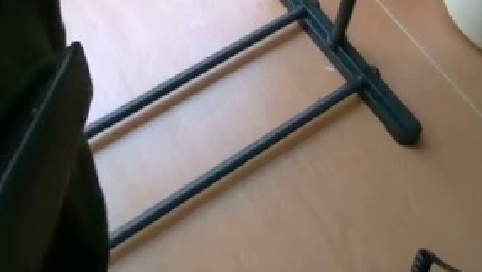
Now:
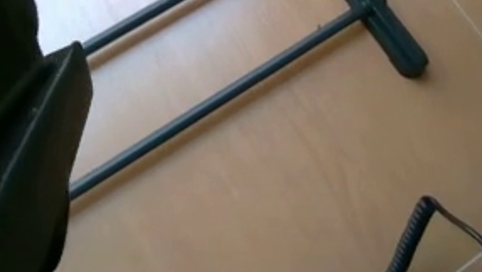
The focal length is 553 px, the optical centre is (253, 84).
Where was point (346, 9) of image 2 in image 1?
[343, 83]
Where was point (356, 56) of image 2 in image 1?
[354, 126]
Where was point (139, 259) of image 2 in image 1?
out of view
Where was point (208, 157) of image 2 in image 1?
[216, 222]
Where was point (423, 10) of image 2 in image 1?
[415, 83]
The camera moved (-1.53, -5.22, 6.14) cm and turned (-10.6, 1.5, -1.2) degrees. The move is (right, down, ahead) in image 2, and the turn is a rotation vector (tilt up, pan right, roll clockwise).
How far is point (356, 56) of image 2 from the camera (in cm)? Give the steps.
In image 1: (354, 126)
Lens distortion: small
With the camera's turn undone = (354, 126) rotated by (10.6, -1.5, 1.2) degrees = (340, 25)
Disparity in y = 25 - 56 = -31 px
Pixels from centre = 25 - 84 = -59 px
Depth = (focal length * move down - pixels from centre * move ahead) / disparity = (553 * (-5.22) - (-59) * 6.14) / (-31) = (-2886.66 - (-362.26)) / (-31) = -2524.4 / (-31) = 81.4 cm
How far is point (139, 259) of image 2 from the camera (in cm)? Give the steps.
In image 1: out of view, so can't triangulate
Estimated depth ~ 69.5 cm
